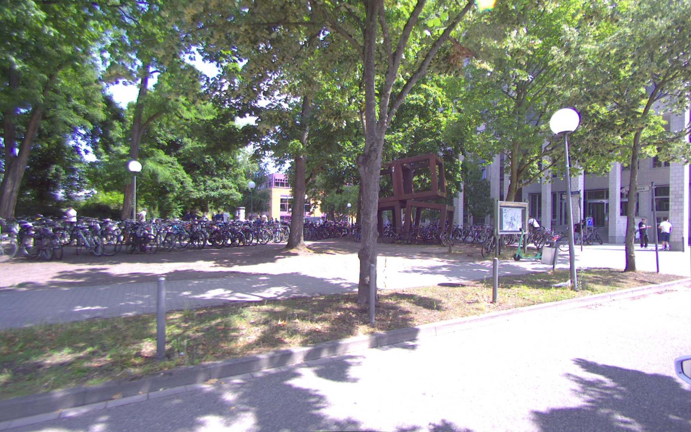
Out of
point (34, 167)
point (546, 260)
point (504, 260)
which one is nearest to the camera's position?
point (546, 260)

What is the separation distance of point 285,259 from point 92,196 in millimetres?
29374

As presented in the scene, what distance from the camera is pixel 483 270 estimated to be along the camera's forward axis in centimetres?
980

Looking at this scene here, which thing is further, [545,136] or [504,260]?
[545,136]

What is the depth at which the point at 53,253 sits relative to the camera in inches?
413

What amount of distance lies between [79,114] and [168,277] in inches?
695

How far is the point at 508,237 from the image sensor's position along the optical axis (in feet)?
67.7

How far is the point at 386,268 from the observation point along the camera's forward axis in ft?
31.6

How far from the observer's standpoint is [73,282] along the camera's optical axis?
22.6ft

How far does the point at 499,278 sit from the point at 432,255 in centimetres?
469

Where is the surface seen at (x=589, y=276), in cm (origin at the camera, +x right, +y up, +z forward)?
(614, -141, 902)

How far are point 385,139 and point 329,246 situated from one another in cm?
514

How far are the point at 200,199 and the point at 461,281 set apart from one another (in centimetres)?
3676

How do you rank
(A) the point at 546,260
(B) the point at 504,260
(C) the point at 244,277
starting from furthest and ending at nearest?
(B) the point at 504,260 > (A) the point at 546,260 > (C) the point at 244,277

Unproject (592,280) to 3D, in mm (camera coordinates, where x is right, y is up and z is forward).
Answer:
(5914, -1429, 8576)

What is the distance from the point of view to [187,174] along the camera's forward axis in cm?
3384

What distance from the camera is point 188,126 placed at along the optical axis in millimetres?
10803

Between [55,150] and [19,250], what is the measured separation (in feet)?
71.4

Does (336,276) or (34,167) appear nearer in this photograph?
(336,276)

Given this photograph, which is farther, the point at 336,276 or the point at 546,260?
the point at 546,260

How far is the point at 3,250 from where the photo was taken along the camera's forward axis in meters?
11.3

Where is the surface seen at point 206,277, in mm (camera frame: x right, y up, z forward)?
(-3096, -1236, 7732)

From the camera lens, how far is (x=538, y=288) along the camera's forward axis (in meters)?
7.46
